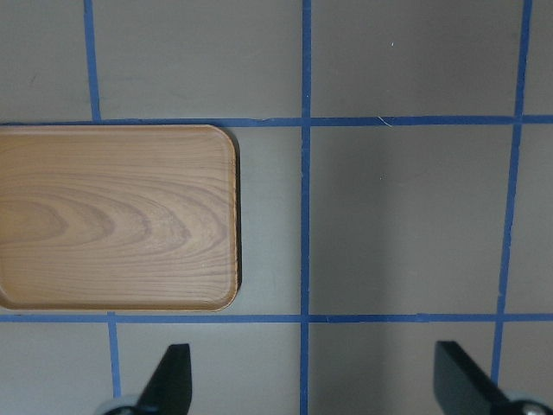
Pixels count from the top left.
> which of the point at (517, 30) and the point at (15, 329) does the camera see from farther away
point at (15, 329)
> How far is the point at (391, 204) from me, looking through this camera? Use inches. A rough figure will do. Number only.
19
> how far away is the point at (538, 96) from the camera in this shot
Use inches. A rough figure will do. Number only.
18
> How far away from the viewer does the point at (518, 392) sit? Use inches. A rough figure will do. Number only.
20
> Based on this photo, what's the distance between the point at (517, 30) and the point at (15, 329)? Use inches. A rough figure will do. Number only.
27
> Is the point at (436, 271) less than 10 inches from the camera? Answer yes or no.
No.
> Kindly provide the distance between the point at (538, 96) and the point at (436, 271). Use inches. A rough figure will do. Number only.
9
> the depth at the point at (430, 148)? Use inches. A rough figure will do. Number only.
18
